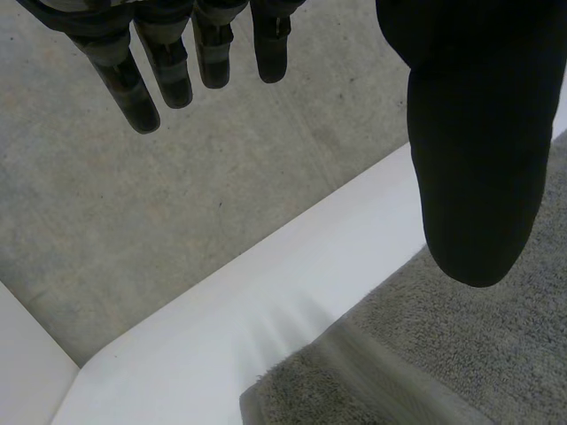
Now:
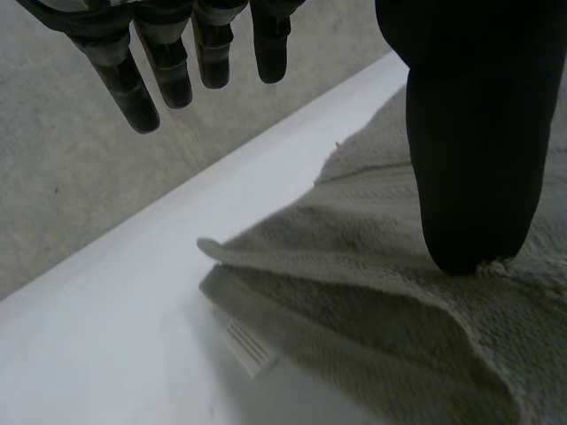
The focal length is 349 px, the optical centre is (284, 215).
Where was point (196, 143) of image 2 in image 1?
[334, 162]
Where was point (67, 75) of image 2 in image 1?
[234, 106]
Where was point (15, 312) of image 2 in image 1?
[195, 307]
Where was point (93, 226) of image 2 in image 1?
[246, 236]
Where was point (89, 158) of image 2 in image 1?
[246, 177]
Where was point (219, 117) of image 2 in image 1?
[355, 137]
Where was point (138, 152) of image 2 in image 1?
[286, 171]
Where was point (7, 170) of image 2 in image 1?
[186, 187]
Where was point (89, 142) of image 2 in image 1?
[247, 163]
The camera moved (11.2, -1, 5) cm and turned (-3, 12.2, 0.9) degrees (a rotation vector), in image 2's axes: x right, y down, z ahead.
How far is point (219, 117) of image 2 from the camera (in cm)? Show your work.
Match in image 1: (355, 137)
Lens distortion: small
Corrected for the turn = (355, 137) rotated by (3, -12.2, -0.9) degrees = (279, 119)
Shift in x = 279 − 219 = 60 px
Pixels from centre = 279 − 284 = -5 px
Depth = (focal length × move right − pixels from centre × move ahead) ÷ shift = (349 × 11.2 − (-5) × 5) ÷ 60 = (3908.8 − (-25)) ÷ 60 = 3933.8 ÷ 60 = 65.6 cm
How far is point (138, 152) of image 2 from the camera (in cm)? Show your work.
Match in image 1: (286, 171)
Lens distortion: small
Corrected for the turn = (286, 171) rotated by (3, -12.2, -0.9) degrees = (209, 152)
Shift in x = 209 − 138 = 71 px
Pixels from centre = 209 − 284 = -75 px
Depth = (focal length × move right − pixels from centre × move ahead) ÷ shift = (349 × 11.2 − (-75) × 5) ÷ 71 = (3908.8 − (-375)) ÷ 71 = 4283.8 ÷ 71 = 60.3 cm
